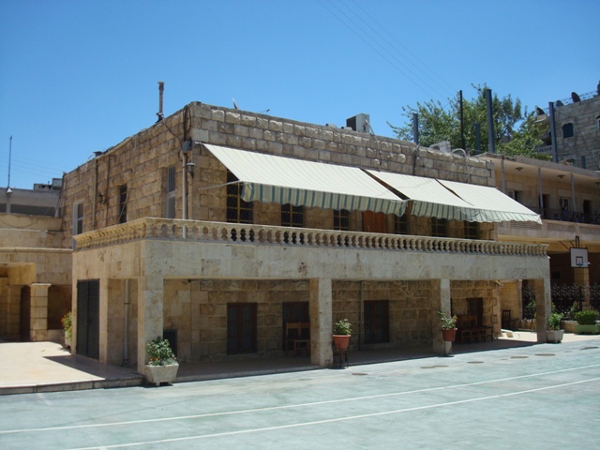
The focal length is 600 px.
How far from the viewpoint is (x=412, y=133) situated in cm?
5097

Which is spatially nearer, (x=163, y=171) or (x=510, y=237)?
(x=163, y=171)

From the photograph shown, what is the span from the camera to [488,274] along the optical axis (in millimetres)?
22078

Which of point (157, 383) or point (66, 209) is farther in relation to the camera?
point (66, 209)

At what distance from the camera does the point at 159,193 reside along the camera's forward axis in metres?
19.0

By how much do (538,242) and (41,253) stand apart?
24344mm

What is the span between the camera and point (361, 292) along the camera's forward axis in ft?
71.8

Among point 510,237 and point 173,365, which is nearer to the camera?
point 173,365

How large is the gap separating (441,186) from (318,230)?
316 inches

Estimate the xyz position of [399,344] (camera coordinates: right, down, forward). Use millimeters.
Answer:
(3855, 4615, 23125)

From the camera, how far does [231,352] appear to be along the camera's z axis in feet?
60.2

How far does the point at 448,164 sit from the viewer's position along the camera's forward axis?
25.0m

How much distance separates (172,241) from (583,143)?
4524 cm

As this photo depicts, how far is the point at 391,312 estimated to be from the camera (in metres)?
22.9

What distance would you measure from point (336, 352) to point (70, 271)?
1154 centimetres

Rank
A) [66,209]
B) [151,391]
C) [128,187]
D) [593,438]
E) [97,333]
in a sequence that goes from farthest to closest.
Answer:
[66,209]
[128,187]
[97,333]
[151,391]
[593,438]

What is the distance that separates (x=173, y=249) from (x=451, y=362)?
30.7ft

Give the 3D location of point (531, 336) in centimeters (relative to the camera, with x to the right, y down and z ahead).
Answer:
(1039, 499, 2692)

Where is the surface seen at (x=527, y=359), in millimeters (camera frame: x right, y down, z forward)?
(7064, 4180, 18609)

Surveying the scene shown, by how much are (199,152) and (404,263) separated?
24.4 ft

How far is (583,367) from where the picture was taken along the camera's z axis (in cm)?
1644

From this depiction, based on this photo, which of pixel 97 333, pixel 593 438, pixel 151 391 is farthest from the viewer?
pixel 97 333

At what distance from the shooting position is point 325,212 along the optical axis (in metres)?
20.7
